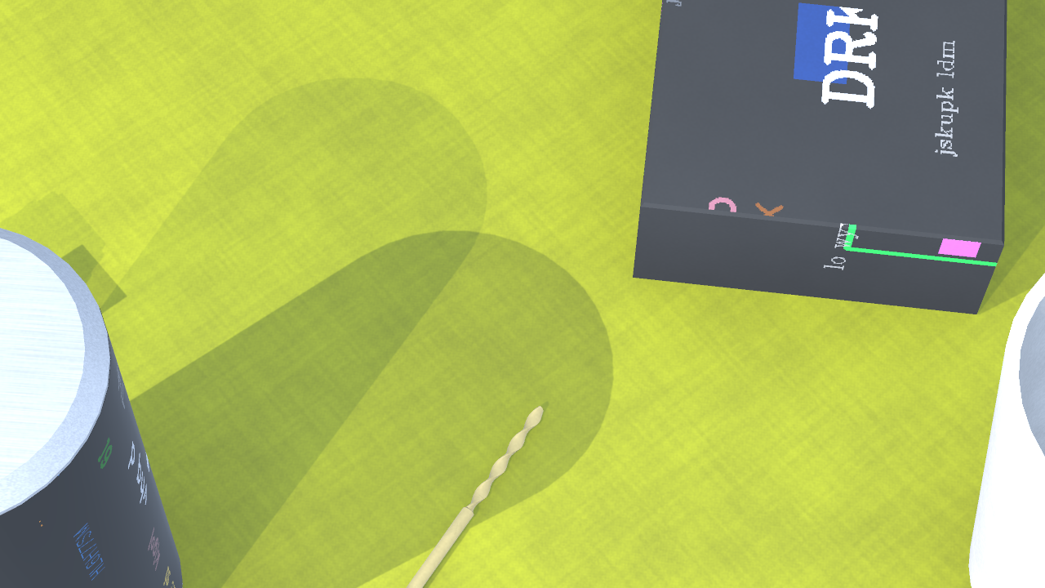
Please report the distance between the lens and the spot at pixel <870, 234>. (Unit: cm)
Approx. 53.2 cm
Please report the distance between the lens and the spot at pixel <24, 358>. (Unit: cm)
Approx. 41.3 cm
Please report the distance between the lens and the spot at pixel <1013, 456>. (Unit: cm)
Approx. 44.4 cm
